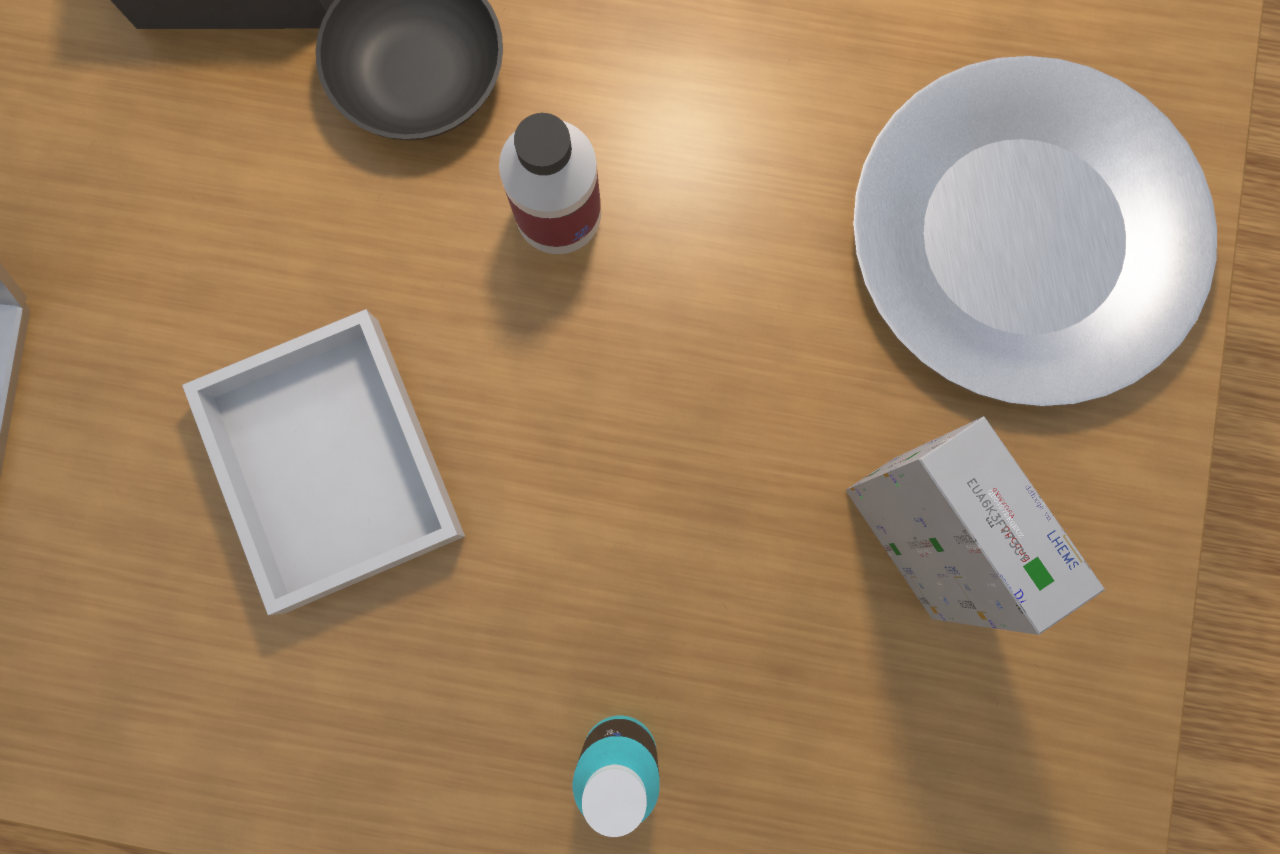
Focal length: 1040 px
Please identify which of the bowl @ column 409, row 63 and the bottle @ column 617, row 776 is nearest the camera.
bottle

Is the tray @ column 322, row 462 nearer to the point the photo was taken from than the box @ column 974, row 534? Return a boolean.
False

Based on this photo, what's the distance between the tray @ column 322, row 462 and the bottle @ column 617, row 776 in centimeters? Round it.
28

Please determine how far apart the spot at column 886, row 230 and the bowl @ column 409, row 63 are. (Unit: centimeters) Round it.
32

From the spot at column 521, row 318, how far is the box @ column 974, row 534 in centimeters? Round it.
32

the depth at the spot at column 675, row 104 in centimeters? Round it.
67

